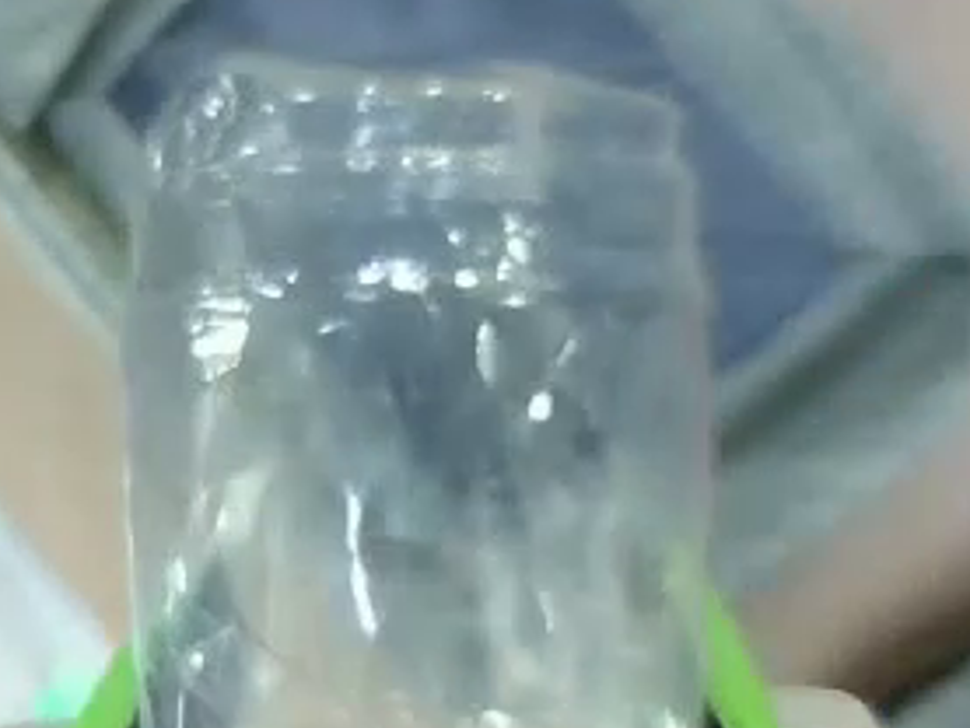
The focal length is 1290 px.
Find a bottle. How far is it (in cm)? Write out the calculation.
Pixel: (418, 344)
Edges: (134, 558), (702, 558)
Apparent size = 702 - 134 = 568 px
Physical size: about 5.1 cm
Depth = focal length * physical size / apparent size = 1290 * 5.1 / 568 = 11.6 cm
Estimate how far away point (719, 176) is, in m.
0.391
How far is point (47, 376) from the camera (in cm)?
48.1
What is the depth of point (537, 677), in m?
0.102
